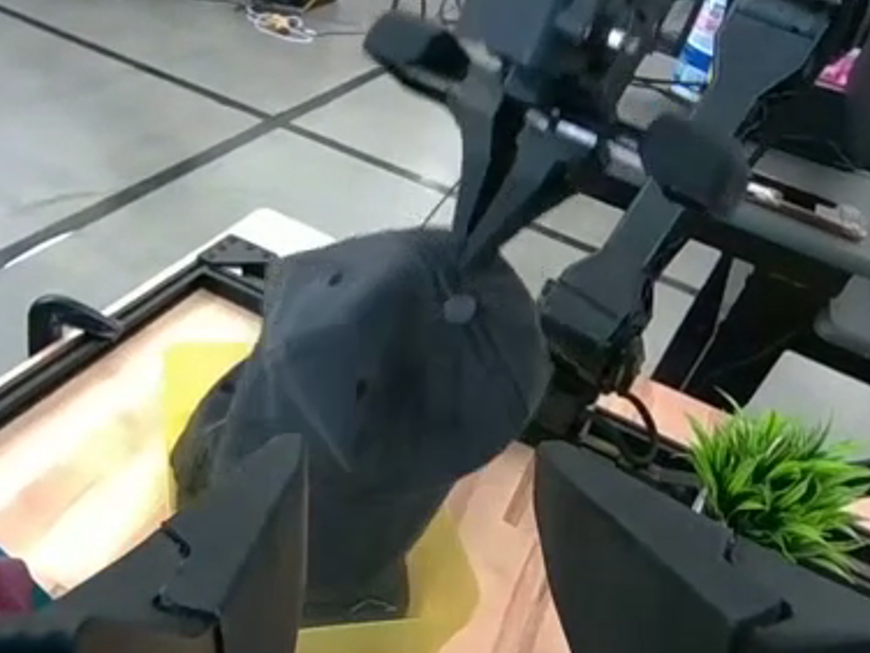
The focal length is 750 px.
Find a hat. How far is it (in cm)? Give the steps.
Position in the image: (394, 369)
Opposite edges: (257, 343), (460, 476)
Span in the image = sqrt((460 - 257)**2 + (476 - 343)**2) = 243 px
Real span ~ 13.0 cm
Distance = focal length * real span / span in the image = 750 * 13.0 / 243 = 40.1 cm
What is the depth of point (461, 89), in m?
0.358
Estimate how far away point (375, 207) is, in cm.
286.4
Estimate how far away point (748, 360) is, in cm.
91.3
